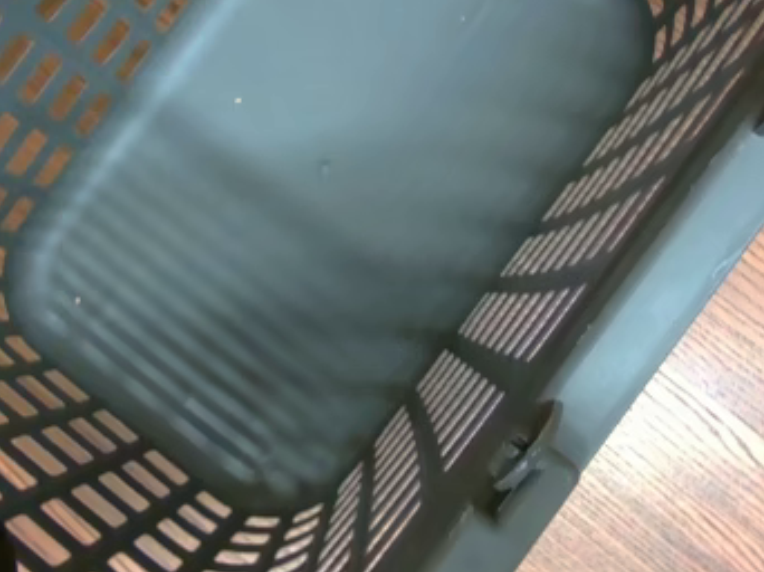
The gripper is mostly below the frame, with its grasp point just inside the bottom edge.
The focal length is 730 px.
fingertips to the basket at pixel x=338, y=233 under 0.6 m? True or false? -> True
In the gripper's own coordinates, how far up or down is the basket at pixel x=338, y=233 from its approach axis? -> Down: 0.074 m
